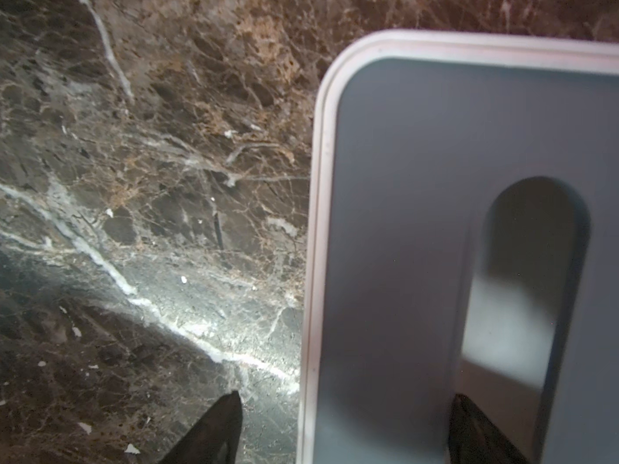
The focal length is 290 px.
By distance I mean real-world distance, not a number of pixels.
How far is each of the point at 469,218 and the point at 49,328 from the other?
0.690 feet

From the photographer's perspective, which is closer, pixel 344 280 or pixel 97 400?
pixel 344 280

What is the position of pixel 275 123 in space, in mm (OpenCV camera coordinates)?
(-15, -46, 138)

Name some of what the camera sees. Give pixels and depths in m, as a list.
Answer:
- grey-lidded box (514, 131): 0.071 m

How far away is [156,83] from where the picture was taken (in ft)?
0.470

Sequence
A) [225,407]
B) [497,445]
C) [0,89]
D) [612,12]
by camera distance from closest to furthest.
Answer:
1. [497,445]
2. [225,407]
3. [612,12]
4. [0,89]

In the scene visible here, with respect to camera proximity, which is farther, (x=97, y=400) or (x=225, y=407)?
(x=97, y=400)

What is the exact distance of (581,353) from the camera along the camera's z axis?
0.076m

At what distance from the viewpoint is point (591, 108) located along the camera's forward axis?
68 millimetres

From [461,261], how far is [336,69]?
58 mm

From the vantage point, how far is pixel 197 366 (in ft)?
0.532

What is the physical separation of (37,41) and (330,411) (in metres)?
0.192

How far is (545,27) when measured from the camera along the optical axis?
11.6cm

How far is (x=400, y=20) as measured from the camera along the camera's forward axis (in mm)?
124

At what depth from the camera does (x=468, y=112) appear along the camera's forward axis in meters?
0.072

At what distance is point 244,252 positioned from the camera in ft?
0.489

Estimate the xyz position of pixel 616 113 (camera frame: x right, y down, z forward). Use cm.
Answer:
(7.8, -2.8, 6.7)
